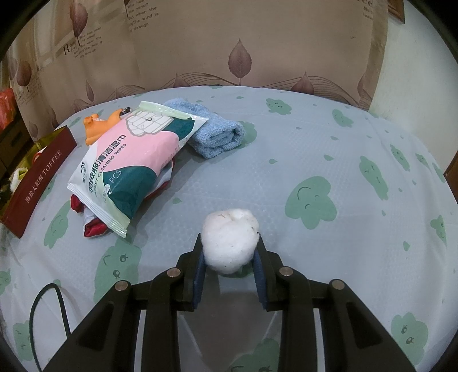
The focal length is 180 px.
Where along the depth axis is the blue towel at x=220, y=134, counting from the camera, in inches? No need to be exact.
Roughly 7 in
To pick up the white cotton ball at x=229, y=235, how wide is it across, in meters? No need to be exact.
Roughly 0.03 m
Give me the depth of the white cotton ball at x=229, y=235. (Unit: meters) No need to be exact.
Roughly 0.10 m
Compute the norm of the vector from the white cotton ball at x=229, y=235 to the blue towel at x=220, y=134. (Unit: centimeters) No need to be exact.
Roughly 11 cm
